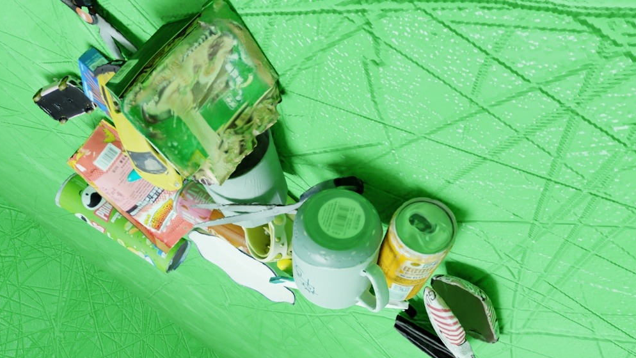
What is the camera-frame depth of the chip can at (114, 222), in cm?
101.5
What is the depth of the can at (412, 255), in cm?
57.0
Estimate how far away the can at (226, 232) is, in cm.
80.7
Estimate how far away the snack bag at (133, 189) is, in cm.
88.0
